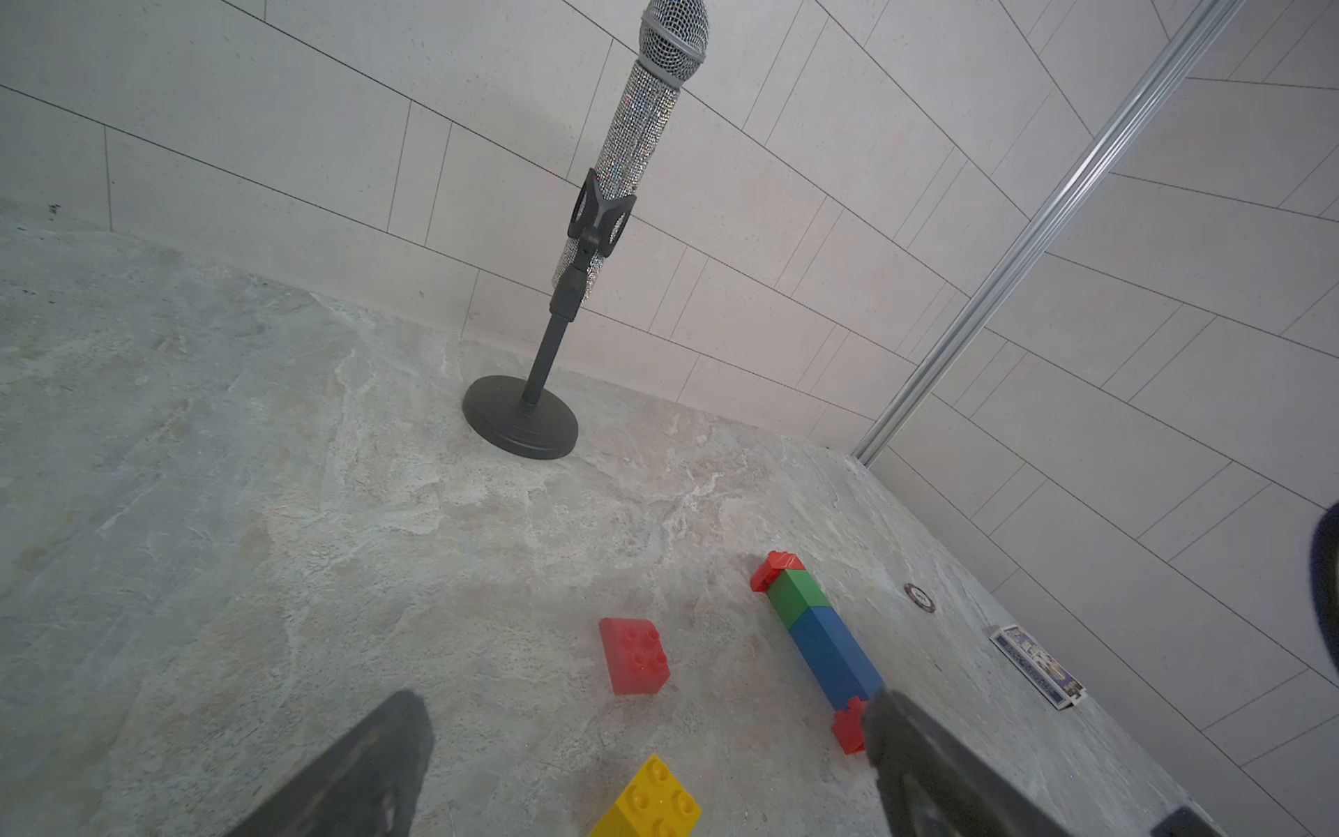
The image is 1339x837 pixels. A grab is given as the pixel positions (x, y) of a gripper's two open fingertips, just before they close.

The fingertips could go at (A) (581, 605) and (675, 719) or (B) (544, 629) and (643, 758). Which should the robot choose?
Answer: A

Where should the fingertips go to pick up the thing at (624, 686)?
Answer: [[584, 662], [672, 656]]

